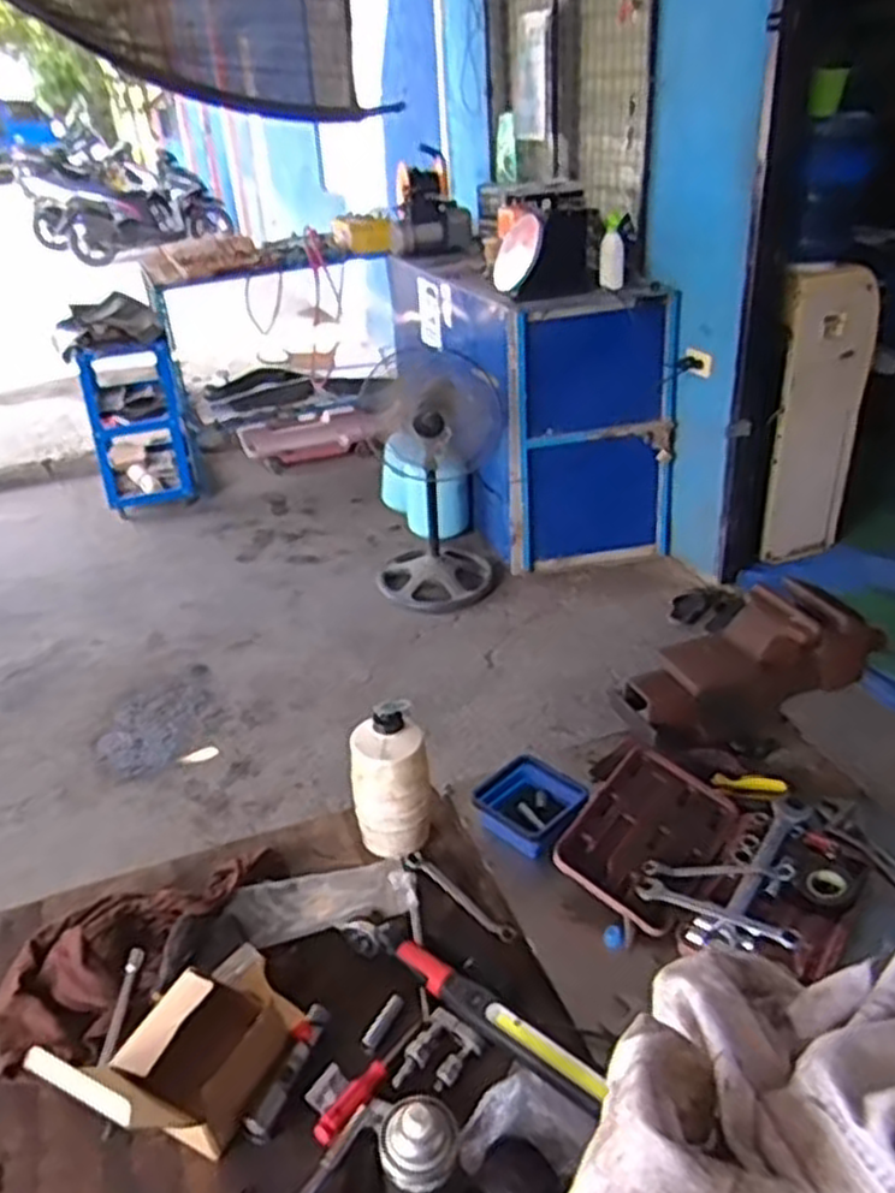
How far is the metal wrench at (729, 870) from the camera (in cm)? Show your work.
Edge pixels: (643, 870), (796, 870)
True size across the line of sight ≈ 17.7 cm
Size in the image = 796 − 643 = 153 px
Focal length ≈ 890 px
Distance = focal length × true size ÷ size in the image = 890 × 17.7 ÷ 153 = 103.0 cm
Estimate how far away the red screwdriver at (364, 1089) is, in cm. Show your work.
Edge pixels: (403, 1044), (315, 1139)
True size across the line of sight ≈ 13.1 cm
Size in the image = √((403 − 315)² + (1139 − 1044)²) = 129 px
Distance = focal length × true size ÷ size in the image = 890 × 13.1 ÷ 129 = 90.4 cm
